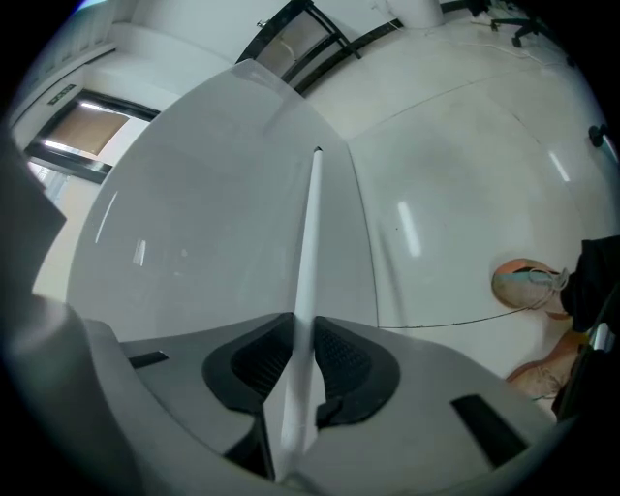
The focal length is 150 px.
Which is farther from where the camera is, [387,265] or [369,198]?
[369,198]

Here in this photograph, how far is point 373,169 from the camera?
520mm

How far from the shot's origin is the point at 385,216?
453mm

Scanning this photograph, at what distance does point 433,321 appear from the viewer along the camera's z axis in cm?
28.8

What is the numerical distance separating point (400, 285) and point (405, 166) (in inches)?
16.02

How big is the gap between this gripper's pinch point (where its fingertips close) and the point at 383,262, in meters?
0.404

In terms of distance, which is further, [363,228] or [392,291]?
[363,228]

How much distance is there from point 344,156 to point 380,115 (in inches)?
13.00

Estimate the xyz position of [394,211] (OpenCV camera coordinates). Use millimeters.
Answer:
(287, -104, 433)

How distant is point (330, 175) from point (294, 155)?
0.148 m

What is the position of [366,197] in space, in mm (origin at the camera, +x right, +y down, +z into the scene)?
(224, -174, 516)

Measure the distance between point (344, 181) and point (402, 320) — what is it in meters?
0.470

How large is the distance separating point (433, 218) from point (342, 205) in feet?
0.899

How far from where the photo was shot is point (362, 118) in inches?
24.33

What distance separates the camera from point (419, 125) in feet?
1.290

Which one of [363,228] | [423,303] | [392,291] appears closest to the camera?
[423,303]

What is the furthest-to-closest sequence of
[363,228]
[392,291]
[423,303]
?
[363,228] → [392,291] → [423,303]

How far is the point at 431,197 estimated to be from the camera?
1.160 ft

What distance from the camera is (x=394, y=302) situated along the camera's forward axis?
0.373 meters

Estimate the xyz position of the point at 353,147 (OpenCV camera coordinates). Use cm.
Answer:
(22.3, -46.3, 61.9)

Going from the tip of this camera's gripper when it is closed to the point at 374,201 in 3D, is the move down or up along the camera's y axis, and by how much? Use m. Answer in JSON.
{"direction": "up", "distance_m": 0.202}

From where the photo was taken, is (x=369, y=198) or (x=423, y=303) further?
(x=369, y=198)

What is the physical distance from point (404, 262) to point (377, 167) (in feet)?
1.239

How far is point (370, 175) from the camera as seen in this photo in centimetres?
52.3

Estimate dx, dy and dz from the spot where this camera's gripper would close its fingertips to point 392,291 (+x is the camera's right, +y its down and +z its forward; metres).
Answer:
(0.261, 0.089, 0.280)

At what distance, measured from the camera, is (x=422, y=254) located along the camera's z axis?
0.349 metres
